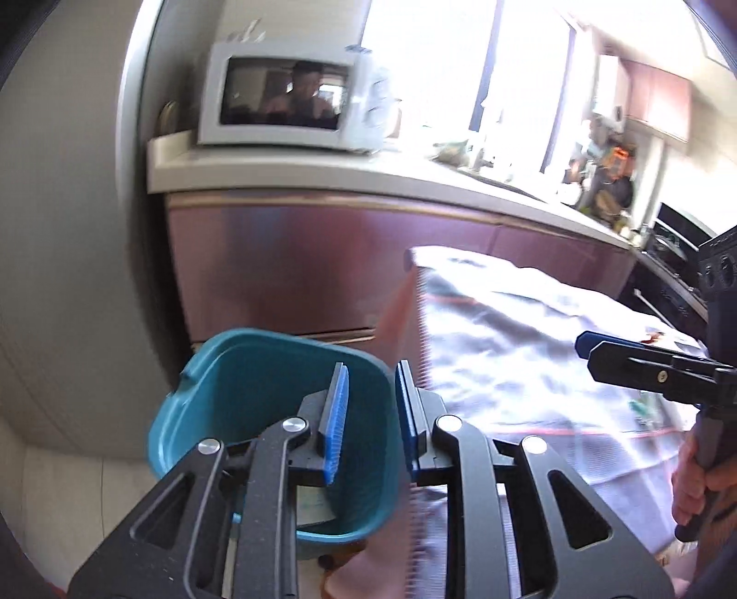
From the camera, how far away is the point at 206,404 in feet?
0.741

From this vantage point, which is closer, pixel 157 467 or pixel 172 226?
pixel 157 467

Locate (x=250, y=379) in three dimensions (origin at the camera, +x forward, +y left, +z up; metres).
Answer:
(0.275, 0.130, -0.088)

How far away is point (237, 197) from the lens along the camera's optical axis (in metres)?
0.388

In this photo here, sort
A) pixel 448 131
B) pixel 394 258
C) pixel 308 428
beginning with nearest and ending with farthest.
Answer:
pixel 308 428 → pixel 394 258 → pixel 448 131

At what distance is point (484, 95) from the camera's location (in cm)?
105.4

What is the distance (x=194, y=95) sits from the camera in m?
0.428

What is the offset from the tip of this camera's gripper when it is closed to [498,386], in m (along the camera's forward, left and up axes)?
(0.068, -0.100, -0.035)

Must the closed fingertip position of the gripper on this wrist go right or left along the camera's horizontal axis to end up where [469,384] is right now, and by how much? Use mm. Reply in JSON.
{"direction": "right", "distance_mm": 74}

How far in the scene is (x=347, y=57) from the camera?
0.443 m

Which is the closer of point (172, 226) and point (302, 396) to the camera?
point (302, 396)

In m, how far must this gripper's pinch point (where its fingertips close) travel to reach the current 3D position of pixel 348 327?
0.507

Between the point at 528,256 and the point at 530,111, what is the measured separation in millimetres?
1179

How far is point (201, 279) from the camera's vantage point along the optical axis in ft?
1.440

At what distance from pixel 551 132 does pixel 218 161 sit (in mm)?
1935

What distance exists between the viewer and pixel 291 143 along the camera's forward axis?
53.4 centimetres

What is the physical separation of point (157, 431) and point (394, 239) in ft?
1.618

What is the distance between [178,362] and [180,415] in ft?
1.365

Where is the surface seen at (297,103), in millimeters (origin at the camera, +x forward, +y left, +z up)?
(489, 158, 414)

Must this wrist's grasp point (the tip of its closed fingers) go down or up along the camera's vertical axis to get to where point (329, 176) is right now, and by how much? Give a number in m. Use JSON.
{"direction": "up", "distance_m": 0.230}

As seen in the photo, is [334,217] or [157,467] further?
[334,217]

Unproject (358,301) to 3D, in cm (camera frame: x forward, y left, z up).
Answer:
(60.2, 2.8, -0.8)

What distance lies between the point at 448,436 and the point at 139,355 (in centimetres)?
52.2

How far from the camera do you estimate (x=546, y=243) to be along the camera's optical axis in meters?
0.755

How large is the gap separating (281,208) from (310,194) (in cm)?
5.3

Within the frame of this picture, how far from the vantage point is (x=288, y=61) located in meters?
0.420

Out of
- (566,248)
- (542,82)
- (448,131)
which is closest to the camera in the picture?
(566,248)
